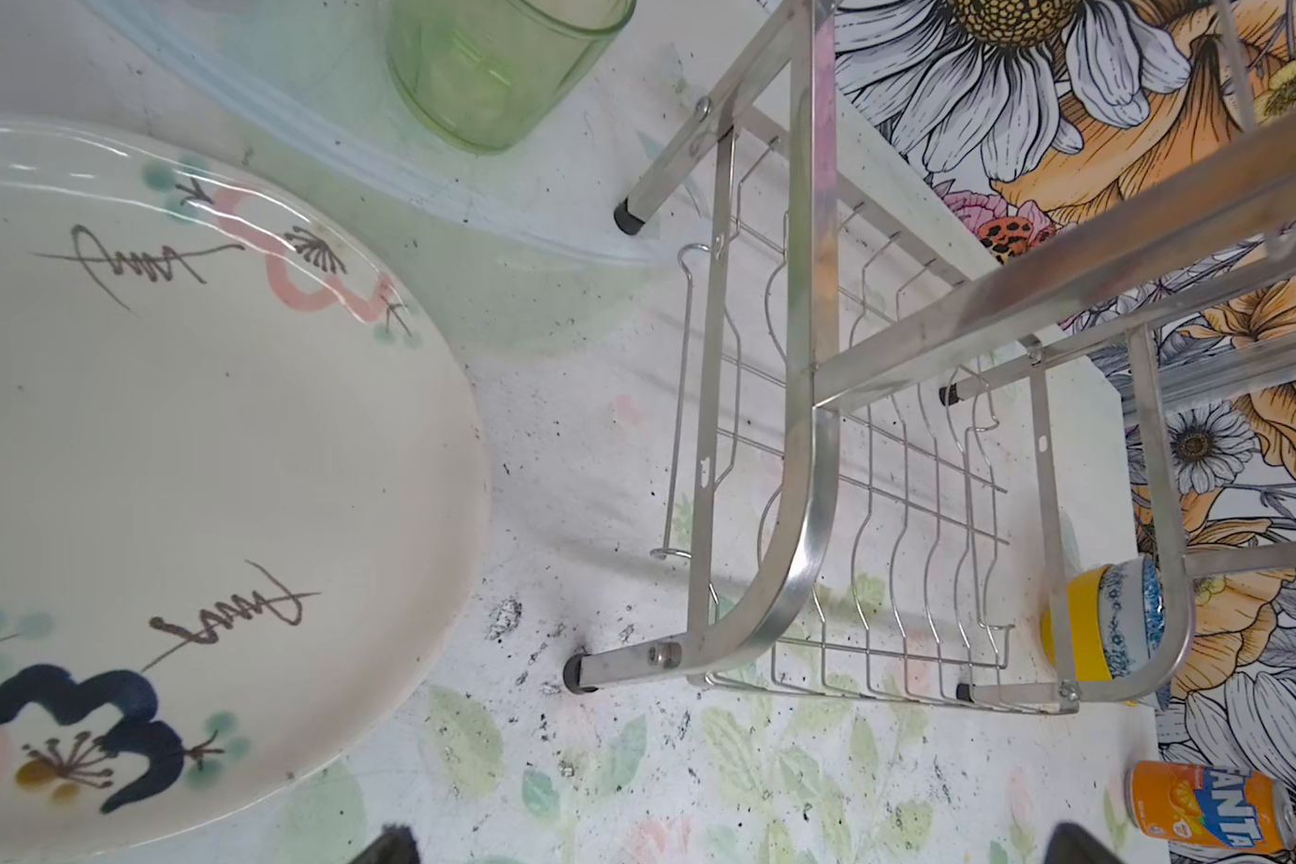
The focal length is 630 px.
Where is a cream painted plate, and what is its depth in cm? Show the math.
Position in the image: (153, 471)
Endpoints: (174, 146), (174, 833)
Span in pixels = 833 − 146 = 687 px
Actual span ≈ 19.6 cm
Depth = focal length × actual span ÷ span in pixels = 630 × 19.6 ÷ 687 = 18.0 cm
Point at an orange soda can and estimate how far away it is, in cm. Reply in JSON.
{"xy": [1208, 806], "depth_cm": 55.5}
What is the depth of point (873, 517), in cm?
43.9
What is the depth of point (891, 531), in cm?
45.0
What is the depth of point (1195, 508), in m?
0.80
